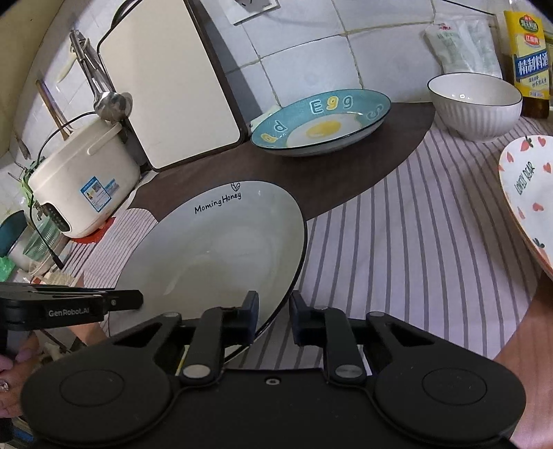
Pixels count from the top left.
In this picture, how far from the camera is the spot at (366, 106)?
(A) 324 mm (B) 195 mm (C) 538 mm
A

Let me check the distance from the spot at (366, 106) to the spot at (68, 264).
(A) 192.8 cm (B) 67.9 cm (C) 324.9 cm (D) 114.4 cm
B

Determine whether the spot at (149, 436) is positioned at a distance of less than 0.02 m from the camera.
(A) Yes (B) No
B

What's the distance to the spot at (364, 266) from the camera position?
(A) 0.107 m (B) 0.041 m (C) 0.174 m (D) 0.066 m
C

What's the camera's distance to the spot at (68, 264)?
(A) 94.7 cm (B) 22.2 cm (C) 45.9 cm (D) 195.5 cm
C

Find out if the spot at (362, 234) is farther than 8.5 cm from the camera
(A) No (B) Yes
B

